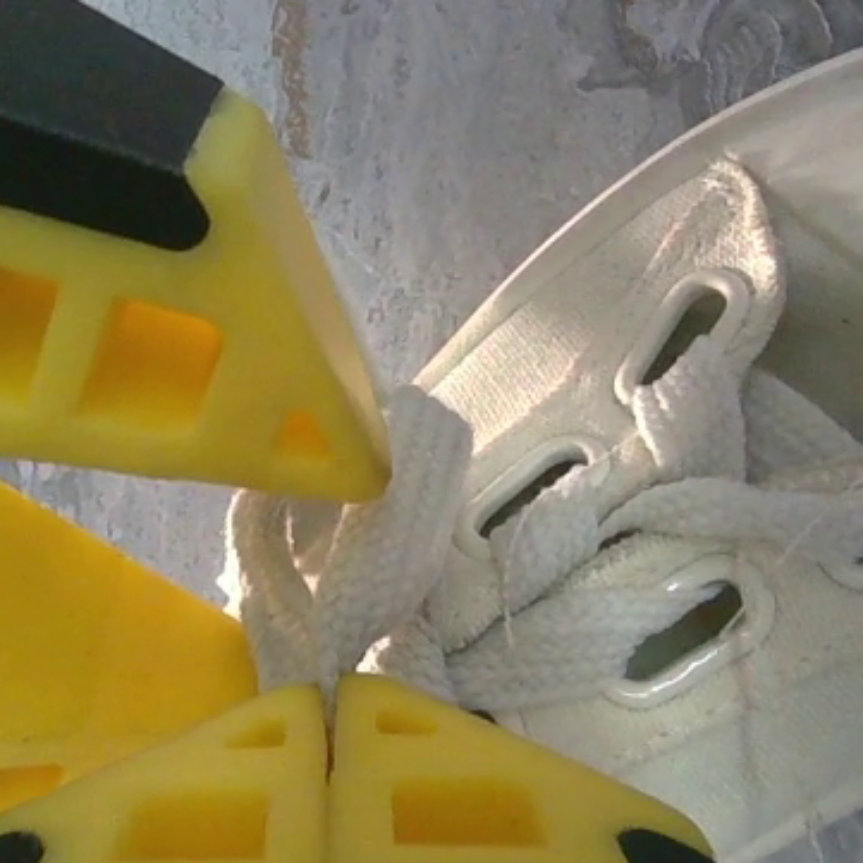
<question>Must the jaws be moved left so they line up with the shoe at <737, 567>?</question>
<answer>no</answer>
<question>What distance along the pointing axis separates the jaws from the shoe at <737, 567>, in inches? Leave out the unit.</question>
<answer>0.9</answer>
